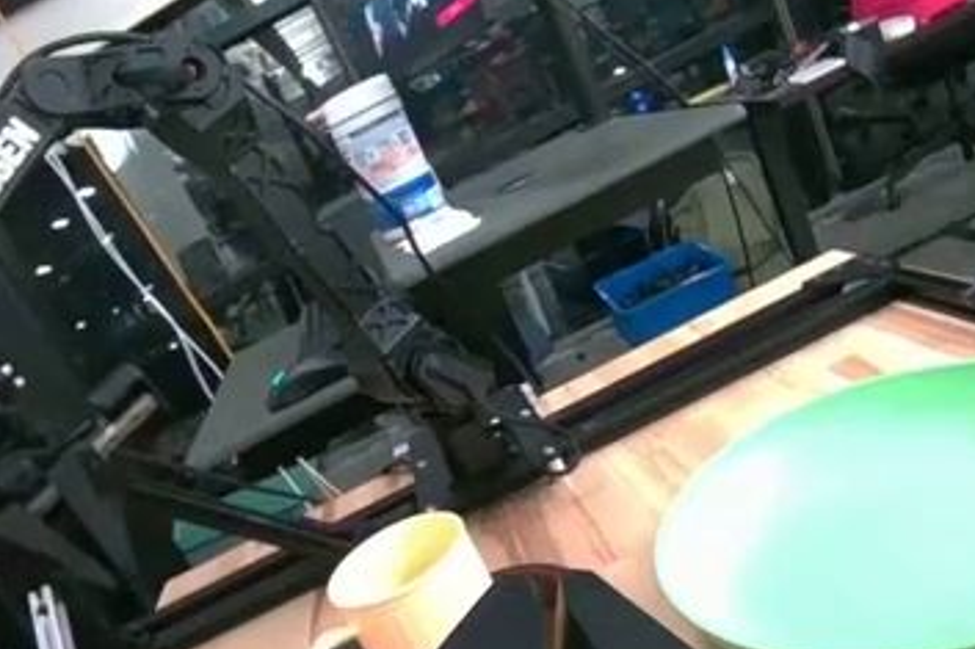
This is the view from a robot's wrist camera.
Horizontal centring check: should the plate @ (x=882, y=534) move left or right, with the camera held still?
=> left
For the cream handle @ (x=335, y=636) to reach the plate @ (x=882, y=534), which vertical direction in the image does it need to move?
=> up
State whether the cream handle @ (x=335, y=636) appears to the right or left of the fingertips in the image.
=> left
